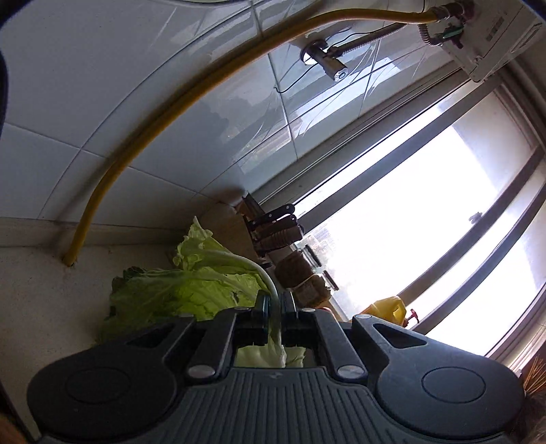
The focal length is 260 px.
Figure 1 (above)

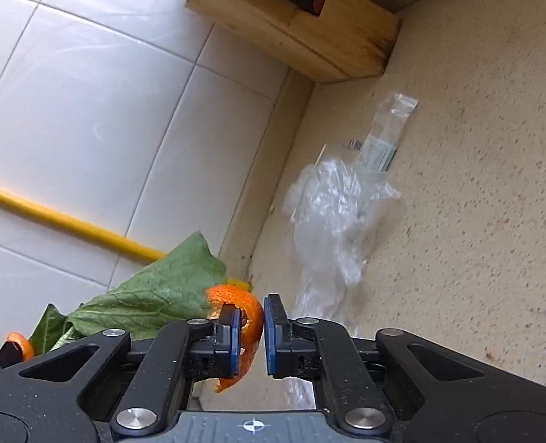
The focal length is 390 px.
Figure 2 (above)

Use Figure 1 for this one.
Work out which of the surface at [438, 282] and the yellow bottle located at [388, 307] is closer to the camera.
yellow bottle located at [388, 307]
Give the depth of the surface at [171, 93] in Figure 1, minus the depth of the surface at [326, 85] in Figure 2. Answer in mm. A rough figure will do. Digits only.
-242
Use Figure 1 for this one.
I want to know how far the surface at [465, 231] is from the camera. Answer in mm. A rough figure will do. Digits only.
711
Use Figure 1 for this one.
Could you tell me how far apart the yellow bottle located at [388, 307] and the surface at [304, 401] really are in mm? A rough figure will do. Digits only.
679
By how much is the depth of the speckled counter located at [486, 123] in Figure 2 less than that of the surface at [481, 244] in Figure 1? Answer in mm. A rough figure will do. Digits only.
464
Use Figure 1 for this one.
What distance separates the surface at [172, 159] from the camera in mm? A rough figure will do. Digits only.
378
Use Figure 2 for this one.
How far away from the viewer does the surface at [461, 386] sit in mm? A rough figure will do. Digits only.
64
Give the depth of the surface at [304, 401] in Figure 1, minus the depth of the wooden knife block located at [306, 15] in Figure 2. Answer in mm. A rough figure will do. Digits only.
-288
